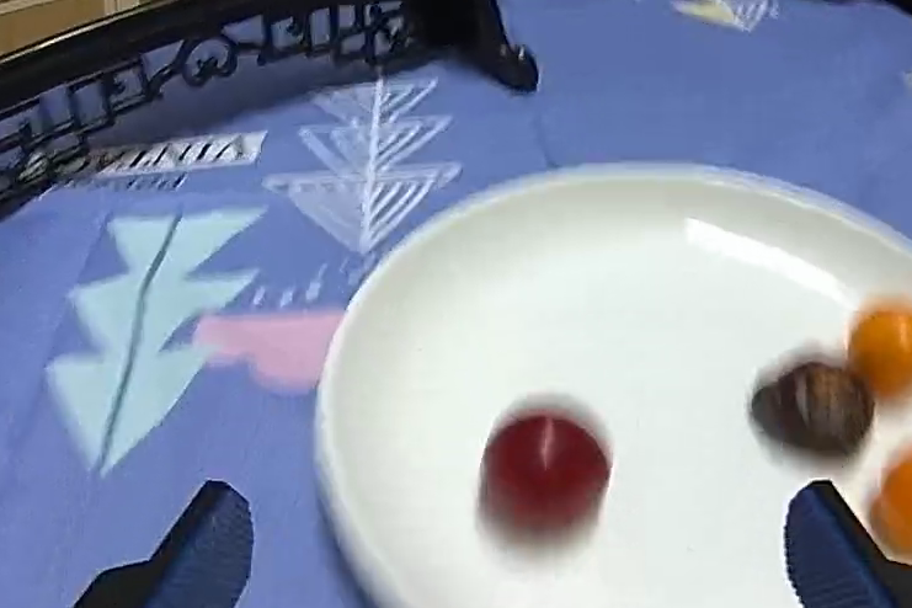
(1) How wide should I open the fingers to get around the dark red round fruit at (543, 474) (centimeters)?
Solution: 3.6 cm
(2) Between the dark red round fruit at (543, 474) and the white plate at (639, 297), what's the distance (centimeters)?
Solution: 12.5 cm
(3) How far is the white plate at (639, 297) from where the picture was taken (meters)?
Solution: 0.312 m
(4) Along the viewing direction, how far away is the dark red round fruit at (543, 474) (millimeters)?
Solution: 205 mm
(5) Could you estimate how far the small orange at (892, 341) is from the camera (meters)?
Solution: 0.252 m
